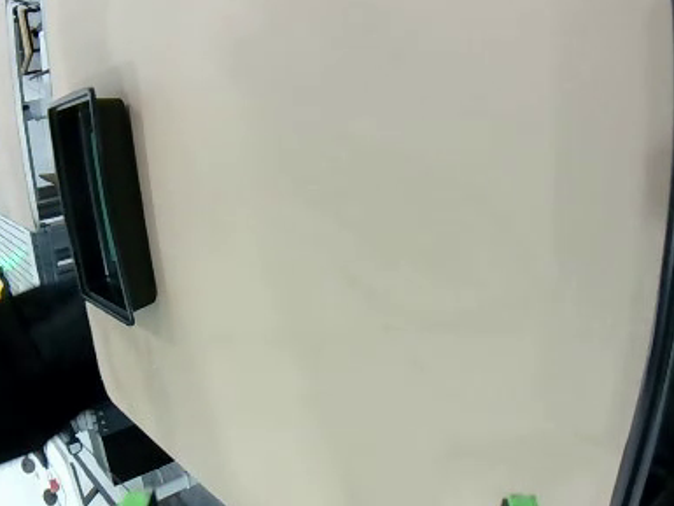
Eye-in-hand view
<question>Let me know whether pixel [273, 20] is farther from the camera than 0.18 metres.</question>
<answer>Yes.</answer>
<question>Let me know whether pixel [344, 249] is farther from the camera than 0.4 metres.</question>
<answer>No.</answer>
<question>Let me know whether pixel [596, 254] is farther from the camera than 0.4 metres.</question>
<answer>No.</answer>
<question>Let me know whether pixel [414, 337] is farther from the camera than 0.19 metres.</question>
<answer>Yes.</answer>
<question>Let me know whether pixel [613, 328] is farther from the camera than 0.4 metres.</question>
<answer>No.</answer>
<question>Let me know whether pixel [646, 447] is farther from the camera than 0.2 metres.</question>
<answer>No.</answer>
